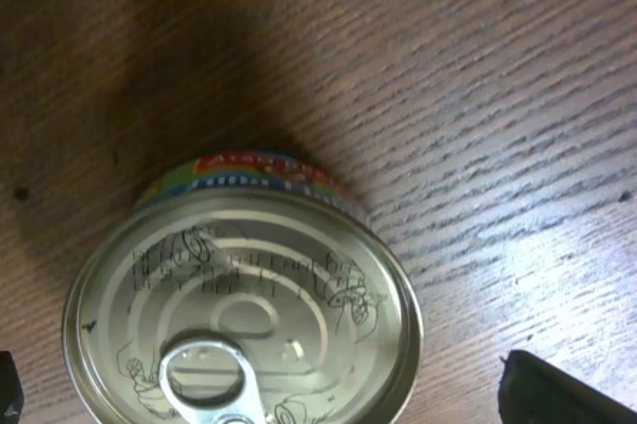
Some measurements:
> what correction lines the end effector up with the tuna can at (244, 328)? horizontal and vertical
Left by 4 millimeters / up by 5 millimeters
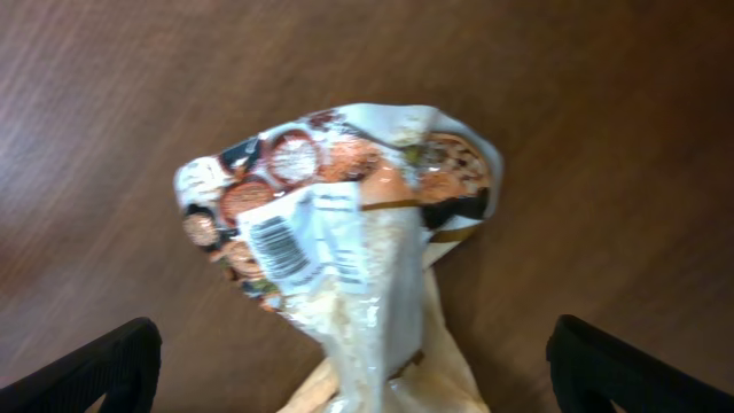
> what correction lines the end effector up with the snack bag at (319, 207)? horizontal and vertical
Left by 16 millimeters / up by 15 millimeters
